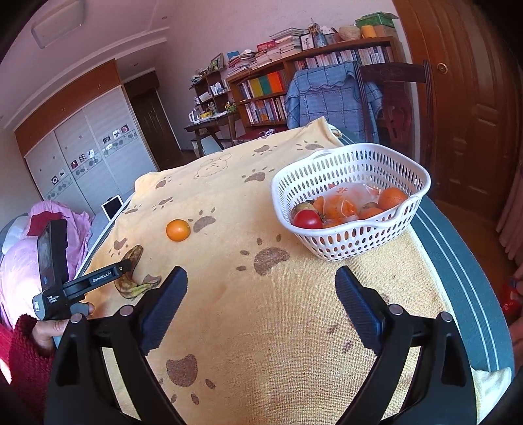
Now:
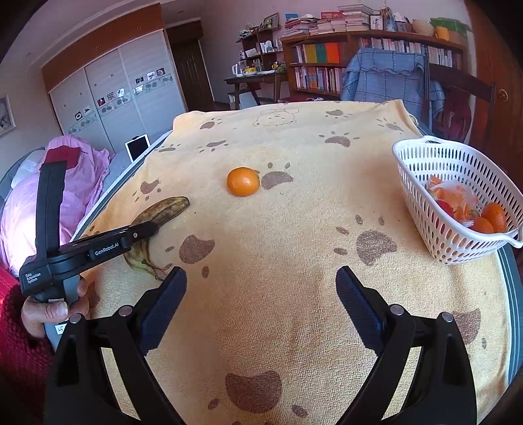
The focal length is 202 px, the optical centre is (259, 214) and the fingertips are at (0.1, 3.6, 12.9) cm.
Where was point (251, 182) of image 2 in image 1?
[183, 230]
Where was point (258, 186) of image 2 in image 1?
[189, 231]
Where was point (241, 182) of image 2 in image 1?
[175, 231]
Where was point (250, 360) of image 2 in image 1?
[179, 349]
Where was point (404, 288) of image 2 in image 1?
[293, 288]
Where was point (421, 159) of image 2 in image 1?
[313, 174]
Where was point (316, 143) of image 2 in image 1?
[237, 185]
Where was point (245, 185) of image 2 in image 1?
[179, 233]
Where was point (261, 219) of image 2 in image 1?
[190, 256]
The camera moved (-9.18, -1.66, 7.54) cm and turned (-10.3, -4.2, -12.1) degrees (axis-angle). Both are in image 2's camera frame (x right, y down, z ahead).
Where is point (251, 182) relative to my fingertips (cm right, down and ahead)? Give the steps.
In image 1: (183, 230)
Lens distortion: too large to triangulate
Depth ≈ 24.7 cm
Right of the camera = (x - centre x) · depth / focal length = (251 - 259) · 24.7 / 202 = -1.0 cm
Down from the camera = (y - centre y) · depth / focal length = (182 - 214) · 24.7 / 202 = -3.9 cm
From the fingertips = (right, down, depth) - fingertips = (-1.0, -3.9, 24.7) - (0.1, 3.6, 12.9) = (-1.1, -7.5, 11.8) cm
If I closed now, would that point be between the fingertips? no
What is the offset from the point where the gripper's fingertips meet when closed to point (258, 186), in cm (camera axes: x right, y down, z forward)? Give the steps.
In image 1: (189, 231)
Lens distortion: too large to triangulate
Depth ≈ 25.5 cm
Right of the camera = (x - centre x) · depth / focal length = (258 - 259) · 25.5 / 202 = -0.1 cm
Down from the camera = (y - centre y) · depth / focal length = (186 - 214) · 25.5 / 202 = -3.5 cm
From the fingertips = (right, down, depth) - fingertips = (-0.1, -3.5, 25.5) - (0.1, 3.6, 12.9) = (-0.2, -7.1, 12.6) cm
If I closed now, would that point be between the fingertips? no
